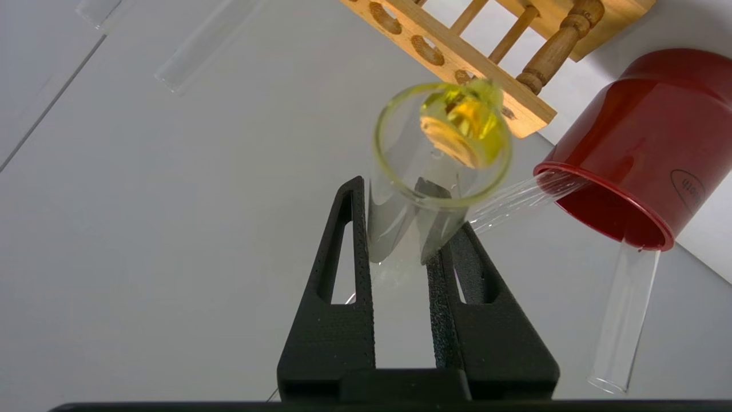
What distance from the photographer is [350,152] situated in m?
0.405

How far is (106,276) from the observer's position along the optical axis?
0.420 meters

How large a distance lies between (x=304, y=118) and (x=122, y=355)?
34.3 cm

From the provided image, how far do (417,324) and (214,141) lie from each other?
30.4 centimetres

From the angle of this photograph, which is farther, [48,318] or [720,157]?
[48,318]

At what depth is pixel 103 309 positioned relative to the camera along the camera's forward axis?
42.1cm

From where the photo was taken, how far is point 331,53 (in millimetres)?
404

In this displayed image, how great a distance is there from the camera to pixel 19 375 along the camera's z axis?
0.427m

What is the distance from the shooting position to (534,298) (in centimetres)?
40.3

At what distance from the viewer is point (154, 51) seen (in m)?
0.413

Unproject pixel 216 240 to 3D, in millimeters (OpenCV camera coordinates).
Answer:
(-164, 42, 413)

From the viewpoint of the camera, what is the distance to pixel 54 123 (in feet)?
1.370

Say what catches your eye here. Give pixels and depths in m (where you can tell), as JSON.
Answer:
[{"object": "empty clear tube", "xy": [624, 314]}, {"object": "dark red cup", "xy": [635, 143], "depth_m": 0.186}]

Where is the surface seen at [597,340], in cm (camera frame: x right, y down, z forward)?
(25.9, 15.0, 40.2)

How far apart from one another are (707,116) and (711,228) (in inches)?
8.55

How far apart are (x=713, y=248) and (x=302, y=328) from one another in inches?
17.81

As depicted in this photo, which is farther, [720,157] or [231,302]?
[231,302]
